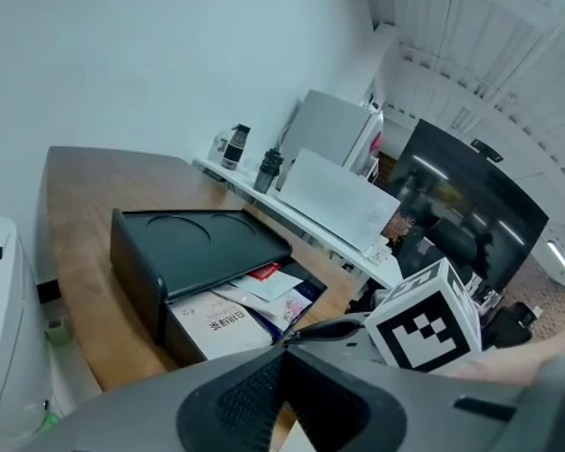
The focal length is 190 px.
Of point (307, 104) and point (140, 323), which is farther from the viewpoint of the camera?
point (307, 104)

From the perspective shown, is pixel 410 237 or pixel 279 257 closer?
pixel 279 257

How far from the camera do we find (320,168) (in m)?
0.76

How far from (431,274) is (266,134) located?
54.92 inches

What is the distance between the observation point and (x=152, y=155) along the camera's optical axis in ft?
2.39

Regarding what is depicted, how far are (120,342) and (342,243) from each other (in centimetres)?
73.3

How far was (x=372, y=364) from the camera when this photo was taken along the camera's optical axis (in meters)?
0.07

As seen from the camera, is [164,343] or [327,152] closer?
[164,343]

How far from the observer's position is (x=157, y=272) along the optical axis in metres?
0.14

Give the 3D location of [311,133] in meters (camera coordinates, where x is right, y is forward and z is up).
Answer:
(0.199, 1.271, 0.650)

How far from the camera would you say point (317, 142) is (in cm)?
126.1

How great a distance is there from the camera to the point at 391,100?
293.1 cm

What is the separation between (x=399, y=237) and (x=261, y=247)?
1002 mm

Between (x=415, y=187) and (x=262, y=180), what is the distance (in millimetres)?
1038

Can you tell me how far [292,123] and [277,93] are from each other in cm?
23.8

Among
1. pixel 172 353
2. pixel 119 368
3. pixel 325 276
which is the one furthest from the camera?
pixel 325 276

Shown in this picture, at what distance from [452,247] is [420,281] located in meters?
1.14

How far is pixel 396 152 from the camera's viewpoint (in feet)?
12.86

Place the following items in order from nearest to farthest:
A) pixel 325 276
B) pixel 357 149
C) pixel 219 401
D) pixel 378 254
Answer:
pixel 219 401, pixel 325 276, pixel 378 254, pixel 357 149

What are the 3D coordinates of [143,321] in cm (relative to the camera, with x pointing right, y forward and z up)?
(-15.0, 15.9, -9.8)

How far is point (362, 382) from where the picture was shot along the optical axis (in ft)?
0.18

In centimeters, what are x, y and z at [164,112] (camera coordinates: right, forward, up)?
(-50.9, 70.6, 51.7)

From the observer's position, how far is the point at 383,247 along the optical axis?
665 mm
